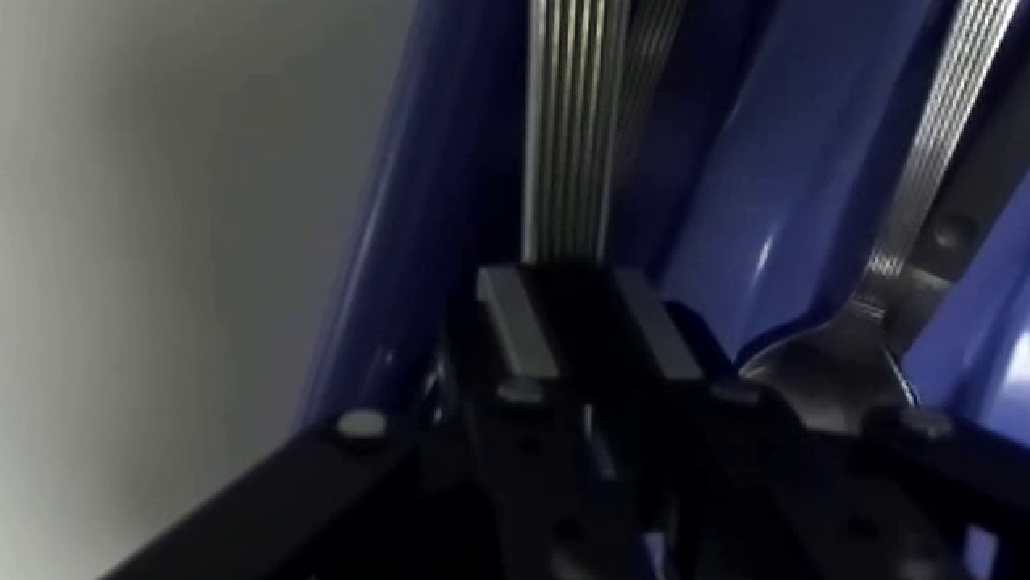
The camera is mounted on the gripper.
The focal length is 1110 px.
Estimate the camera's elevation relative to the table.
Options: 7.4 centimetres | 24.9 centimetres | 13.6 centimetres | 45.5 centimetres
24.9 centimetres
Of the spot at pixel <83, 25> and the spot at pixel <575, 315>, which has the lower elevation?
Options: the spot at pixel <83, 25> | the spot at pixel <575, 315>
the spot at pixel <83, 25>
